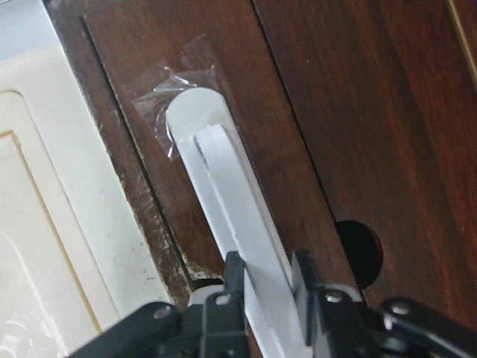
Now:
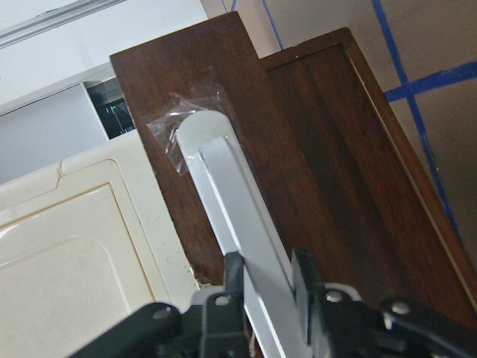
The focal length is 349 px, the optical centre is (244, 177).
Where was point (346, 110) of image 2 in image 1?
[413, 26]
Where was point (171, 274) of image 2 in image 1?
[122, 282]
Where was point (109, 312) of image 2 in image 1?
[24, 338]
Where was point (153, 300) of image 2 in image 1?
[94, 321]
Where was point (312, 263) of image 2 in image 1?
on the gripper
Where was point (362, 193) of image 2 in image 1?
[426, 164]
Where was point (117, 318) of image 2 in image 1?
[37, 347]
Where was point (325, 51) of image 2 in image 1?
out of view
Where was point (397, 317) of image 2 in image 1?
on the gripper
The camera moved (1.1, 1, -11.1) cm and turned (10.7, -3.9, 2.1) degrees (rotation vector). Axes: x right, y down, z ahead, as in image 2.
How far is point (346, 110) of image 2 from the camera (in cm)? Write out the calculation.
Same point in image 1: (413, 26)
Lens distortion: small
Without the rotation = (413, 26) rotated by (-10.7, 3.9, -2.1) degrees = (427, 88)
Shift in x = 427 - 346 = 81 px
Pixels from centre = 427 - 244 = 183 px
Depth = (focal length * move right - pixels from centre * move ahead) / shift = (349 * 1.1 - 183 * (-11.1)) / 81 = (383.9 - (-2031.3)) / 81 = 2415.2 / 81 = 29.8 cm
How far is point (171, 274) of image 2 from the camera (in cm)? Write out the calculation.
Same point in image 1: (122, 282)
Lens distortion: small
Without the rotation = (122, 282) rotated by (-10.7, 3.9, -2.1) degrees = (145, 359)
Shift in y = 359 - 274 = 85 px
Pixels from centre = 359 - 177 = 182 px
Depth = (focal length * move down - pixels from centre * move ahead) / shift = (349 * 1 - 182 * (-11.1)) / 85 = (349 - (-2020.2)) / 85 = 2369.2 / 85 = 27.9 cm
